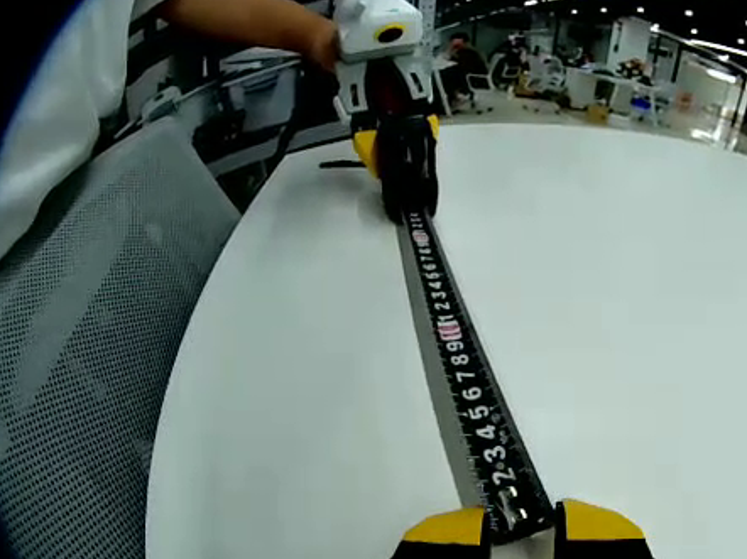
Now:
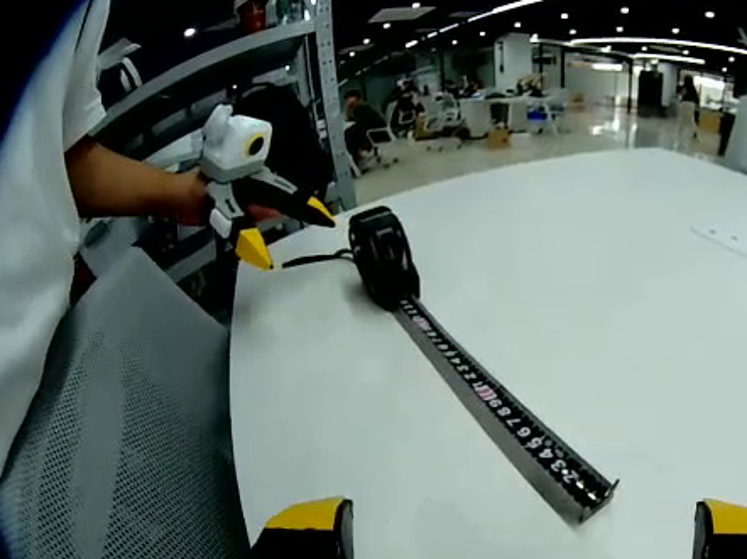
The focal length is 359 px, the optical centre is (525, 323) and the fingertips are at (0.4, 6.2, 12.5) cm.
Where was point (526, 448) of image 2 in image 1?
[462, 417]
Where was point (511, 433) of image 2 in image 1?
[453, 390]
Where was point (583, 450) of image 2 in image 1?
[537, 445]
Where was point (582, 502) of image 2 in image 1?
[504, 518]
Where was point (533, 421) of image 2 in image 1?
[489, 382]
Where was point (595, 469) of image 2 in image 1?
[539, 478]
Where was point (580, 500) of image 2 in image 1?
[503, 515]
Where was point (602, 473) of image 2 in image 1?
[545, 487]
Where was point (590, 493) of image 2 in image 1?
[522, 510]
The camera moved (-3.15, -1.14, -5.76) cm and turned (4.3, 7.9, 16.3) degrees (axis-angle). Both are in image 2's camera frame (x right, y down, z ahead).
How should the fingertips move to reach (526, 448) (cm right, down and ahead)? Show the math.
Match in image 1: (462, 417)
Lens distortion: small
Without the rotation = (462, 417) rotated by (-4.3, -7.9, -16.3) degrees = (443, 471)
Parallax in x = 443 - 526 = -83 px
Pixels from centre = 443 - 525 = -82 px
Depth = (focal length * move right - pixels from centre * move ahead) / parallax = (359 * (-3.15) - (-82) * (-5.76)) / (-83) = (-1130.85 - 472.32) / (-83) = -1603.17 / (-83) = 19.3 cm
Right of the camera ~ 0.1 cm
Down from the camera ~ 7.0 cm
From the fingertips = (right, down, depth) - fingertips = (0.1, 7.0, 19.3) - (0.4, 6.2, 12.5) = (-0.3, 0.8, 6.8) cm
Would closing now pinch that exact spot? no
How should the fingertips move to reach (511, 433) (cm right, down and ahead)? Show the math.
Match in image 1: (453, 390)
Lens distortion: small
Without the rotation = (453, 390) rotated by (-4.3, -7.9, -16.3) degrees = (426, 447)
Parallax in x = 426 - 511 = -85 px
Pixels from centre = 426 - 525 = -99 px
Depth = (focal length * move right - pixels from centre * move ahead) / parallax = (359 * (-3.15) - (-99) * (-5.76)) / (-85) = (-1130.85 - 570.24) / (-85) = -1701.09 / (-85) = 20.0 cm
Right of the camera ~ -0.8 cm
Down from the camera ~ 6.3 cm
From the fingertips = (right, down, depth) - fingertips = (-0.8, 6.3, 20.0) - (0.4, 6.2, 12.5) = (-1.2, 0.1, 7.5) cm
Would closing now pinch that exact spot? no
